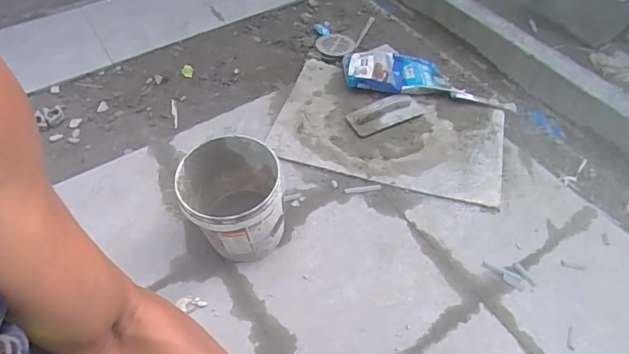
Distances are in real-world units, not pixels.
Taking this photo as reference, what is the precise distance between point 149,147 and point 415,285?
3.654 feet

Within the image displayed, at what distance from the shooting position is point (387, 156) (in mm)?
1565

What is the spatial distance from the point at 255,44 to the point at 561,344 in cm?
172.6

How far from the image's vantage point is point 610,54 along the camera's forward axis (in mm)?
2033

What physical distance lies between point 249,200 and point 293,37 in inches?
38.15

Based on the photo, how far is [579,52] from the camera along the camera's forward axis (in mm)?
2028

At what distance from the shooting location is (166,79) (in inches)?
76.76

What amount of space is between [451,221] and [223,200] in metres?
0.783

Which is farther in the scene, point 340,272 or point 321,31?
point 321,31

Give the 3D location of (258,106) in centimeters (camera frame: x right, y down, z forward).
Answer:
(-23.0, -29.4, 174.5)

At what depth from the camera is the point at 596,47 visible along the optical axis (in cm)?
199.9

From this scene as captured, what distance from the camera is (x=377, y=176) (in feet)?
4.924

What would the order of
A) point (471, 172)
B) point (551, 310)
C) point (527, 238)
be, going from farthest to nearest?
point (471, 172)
point (527, 238)
point (551, 310)

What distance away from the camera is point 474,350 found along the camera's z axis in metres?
1.175

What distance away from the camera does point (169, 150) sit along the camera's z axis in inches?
64.51

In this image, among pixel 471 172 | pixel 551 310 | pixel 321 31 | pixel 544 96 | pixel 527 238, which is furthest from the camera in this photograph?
pixel 321 31

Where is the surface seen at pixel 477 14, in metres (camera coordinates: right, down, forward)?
(0.752, -0.753, 1.921)

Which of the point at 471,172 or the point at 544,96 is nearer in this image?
the point at 471,172

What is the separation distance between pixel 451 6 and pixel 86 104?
1.710 m

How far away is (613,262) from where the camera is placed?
4.215ft

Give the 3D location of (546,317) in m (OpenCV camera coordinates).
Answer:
(0.669, 0.404, 1.206)

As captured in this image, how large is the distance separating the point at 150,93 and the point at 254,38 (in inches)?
22.22
